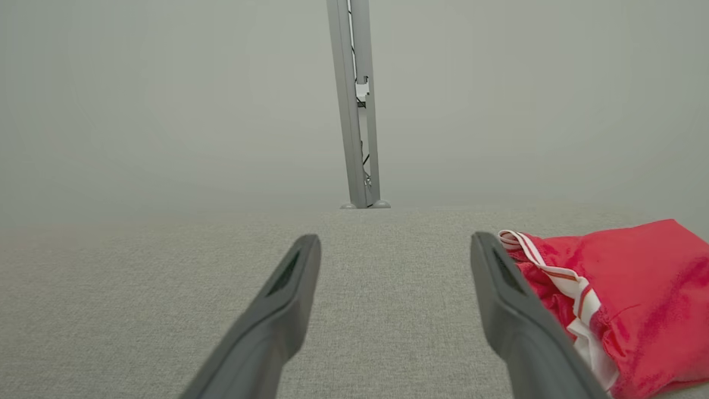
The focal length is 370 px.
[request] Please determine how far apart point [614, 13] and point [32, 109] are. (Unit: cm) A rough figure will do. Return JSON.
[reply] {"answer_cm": 115}
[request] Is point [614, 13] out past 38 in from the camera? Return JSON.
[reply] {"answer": false}
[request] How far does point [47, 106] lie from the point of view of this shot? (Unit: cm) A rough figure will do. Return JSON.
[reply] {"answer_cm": 79}
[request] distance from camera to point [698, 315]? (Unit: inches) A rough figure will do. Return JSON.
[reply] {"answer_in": 10}
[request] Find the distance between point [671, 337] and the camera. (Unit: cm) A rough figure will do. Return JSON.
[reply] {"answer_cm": 23}
